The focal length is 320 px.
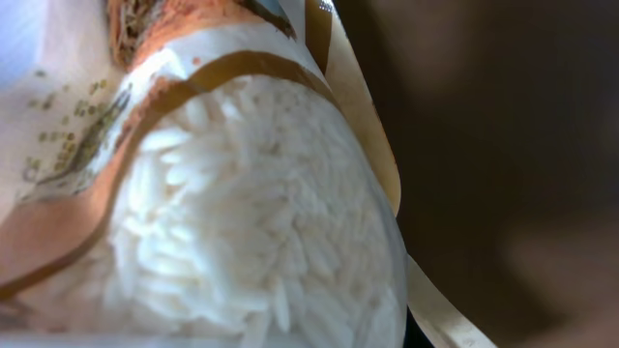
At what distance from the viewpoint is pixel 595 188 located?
0.350 feet

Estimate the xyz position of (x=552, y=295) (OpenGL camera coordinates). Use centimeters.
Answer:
(10.6, -5.3, -13.7)

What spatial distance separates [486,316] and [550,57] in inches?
4.63

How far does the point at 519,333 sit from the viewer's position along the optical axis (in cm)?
15.3

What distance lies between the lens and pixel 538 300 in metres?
0.139

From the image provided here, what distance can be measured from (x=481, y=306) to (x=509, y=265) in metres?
0.028

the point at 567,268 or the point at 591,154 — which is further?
the point at 567,268

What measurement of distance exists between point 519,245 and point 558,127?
50 millimetres

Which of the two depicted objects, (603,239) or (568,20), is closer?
(568,20)

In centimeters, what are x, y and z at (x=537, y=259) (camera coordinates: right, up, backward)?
(9.1, -3.5, -12.6)

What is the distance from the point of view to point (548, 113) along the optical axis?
9.3 centimetres

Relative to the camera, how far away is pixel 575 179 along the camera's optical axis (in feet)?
0.344

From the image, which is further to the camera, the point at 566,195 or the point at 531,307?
the point at 531,307

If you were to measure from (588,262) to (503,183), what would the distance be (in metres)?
0.059

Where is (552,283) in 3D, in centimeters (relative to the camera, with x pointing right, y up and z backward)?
(10.3, -4.7, -13.3)

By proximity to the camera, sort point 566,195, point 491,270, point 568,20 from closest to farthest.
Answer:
point 568,20 → point 566,195 → point 491,270

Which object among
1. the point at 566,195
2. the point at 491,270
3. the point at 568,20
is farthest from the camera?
the point at 491,270

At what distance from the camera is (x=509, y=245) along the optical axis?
12.2cm

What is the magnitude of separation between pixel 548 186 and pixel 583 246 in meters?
0.037

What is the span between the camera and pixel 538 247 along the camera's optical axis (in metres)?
0.122

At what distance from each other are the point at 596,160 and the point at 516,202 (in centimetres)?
2.6

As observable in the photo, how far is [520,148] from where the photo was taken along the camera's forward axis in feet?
0.327

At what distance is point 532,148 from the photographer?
0.099 m
